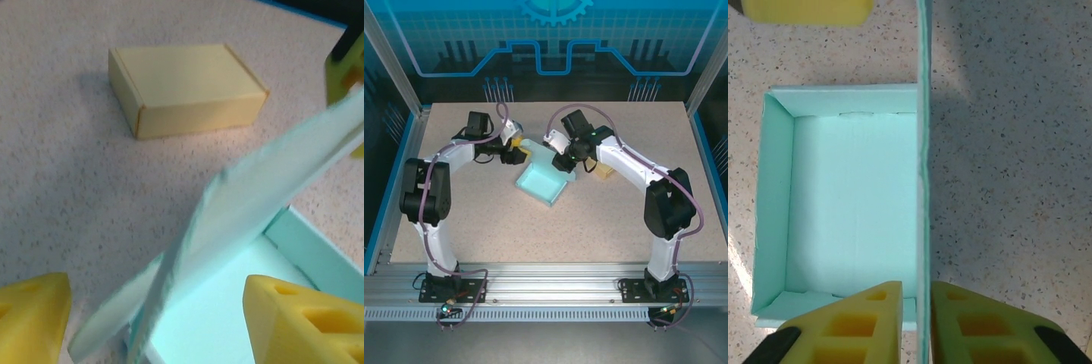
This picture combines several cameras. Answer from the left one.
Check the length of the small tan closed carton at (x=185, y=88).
16.3 cm
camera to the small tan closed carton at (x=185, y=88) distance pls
30.1 cm
